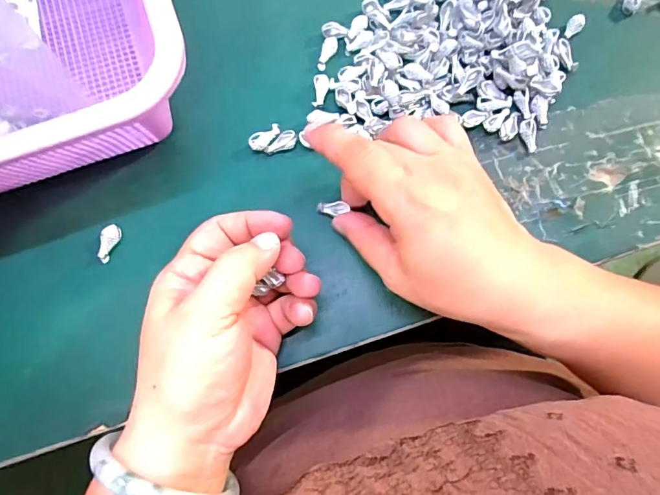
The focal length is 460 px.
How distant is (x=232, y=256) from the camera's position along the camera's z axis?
20.5cm

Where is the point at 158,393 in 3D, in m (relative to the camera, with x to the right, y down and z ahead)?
(-0.070, 0.060, 0.187)

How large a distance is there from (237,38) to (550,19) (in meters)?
0.212

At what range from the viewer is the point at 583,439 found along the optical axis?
0.549 ft

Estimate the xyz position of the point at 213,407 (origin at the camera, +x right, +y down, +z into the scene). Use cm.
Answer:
(-4.9, 6.7, 19.2)

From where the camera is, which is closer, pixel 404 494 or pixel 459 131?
pixel 404 494

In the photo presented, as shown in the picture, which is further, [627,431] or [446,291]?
[446,291]

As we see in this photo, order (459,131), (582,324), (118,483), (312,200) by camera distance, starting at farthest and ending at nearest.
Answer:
1. (312,200)
2. (459,131)
3. (582,324)
4. (118,483)

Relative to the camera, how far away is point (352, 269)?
10.66 inches

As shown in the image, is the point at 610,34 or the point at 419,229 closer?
the point at 419,229

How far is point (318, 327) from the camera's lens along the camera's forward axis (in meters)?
0.264

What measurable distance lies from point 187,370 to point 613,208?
25.6cm

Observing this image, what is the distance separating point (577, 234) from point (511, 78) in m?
0.104

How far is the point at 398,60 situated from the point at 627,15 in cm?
16.1

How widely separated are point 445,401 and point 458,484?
9.6 centimetres

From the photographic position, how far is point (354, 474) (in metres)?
0.193

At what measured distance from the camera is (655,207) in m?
0.275

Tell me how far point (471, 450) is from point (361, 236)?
0.383ft

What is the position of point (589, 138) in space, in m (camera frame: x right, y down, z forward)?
(0.163, -0.068, 0.287)

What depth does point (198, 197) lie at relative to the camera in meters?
0.283

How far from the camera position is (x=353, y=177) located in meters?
0.216

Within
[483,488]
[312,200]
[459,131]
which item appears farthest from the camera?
[312,200]

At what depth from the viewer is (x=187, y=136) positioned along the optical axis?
11.52 inches
